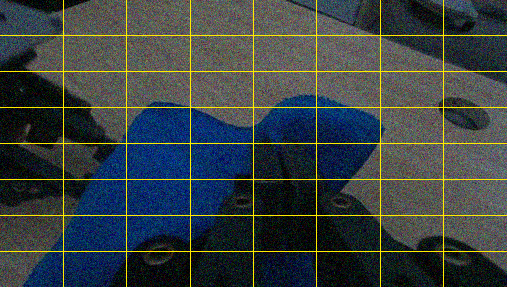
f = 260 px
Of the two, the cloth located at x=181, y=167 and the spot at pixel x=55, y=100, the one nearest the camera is the cloth located at x=181, y=167.
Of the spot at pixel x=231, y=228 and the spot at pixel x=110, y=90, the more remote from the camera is the spot at pixel x=110, y=90.
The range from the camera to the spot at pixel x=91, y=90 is 299 mm.
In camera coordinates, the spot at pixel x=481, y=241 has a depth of 197 mm.
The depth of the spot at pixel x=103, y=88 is 300 mm.
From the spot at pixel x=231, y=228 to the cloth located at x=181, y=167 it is 72 mm.
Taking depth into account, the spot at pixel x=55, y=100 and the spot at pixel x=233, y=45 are 227 mm apart.
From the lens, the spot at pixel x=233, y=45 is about 354 mm away.
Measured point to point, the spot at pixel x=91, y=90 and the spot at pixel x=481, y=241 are 399 mm apart.
